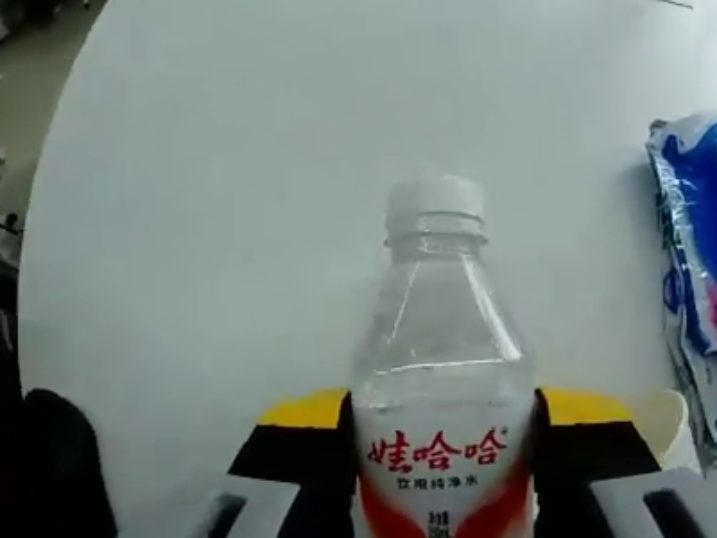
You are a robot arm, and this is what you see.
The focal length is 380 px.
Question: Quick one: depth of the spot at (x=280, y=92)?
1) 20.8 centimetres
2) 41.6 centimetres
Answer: 1) 20.8 centimetres

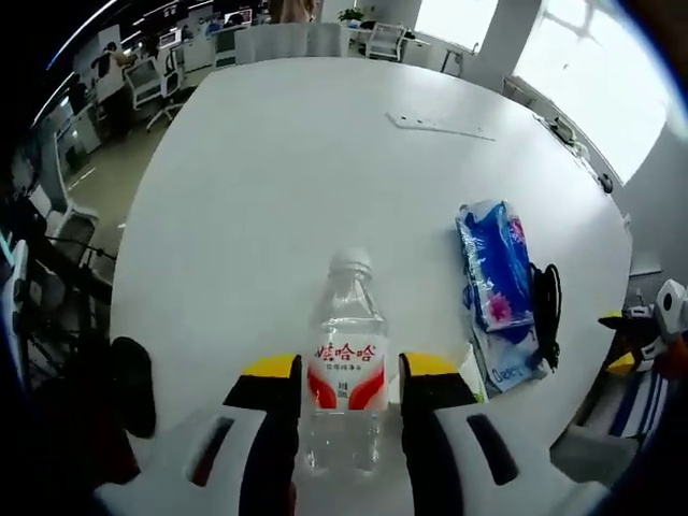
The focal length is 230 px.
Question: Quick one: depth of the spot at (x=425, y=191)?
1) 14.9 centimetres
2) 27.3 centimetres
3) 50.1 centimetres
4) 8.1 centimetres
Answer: 2) 27.3 centimetres

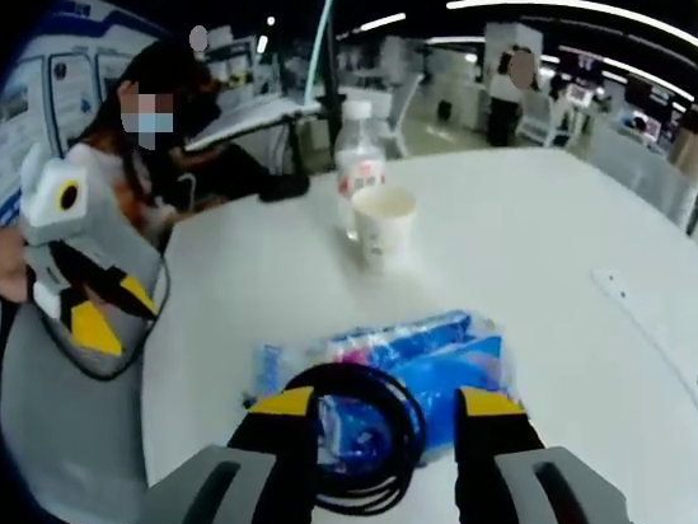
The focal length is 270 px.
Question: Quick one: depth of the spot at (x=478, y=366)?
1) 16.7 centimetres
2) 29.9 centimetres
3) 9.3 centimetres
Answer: 1) 16.7 centimetres

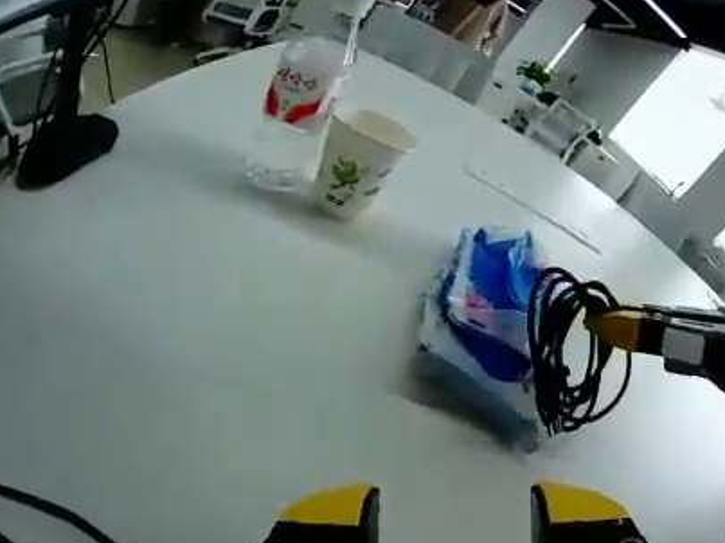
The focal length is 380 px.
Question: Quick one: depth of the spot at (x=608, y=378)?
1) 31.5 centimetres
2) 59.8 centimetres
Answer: 1) 31.5 centimetres

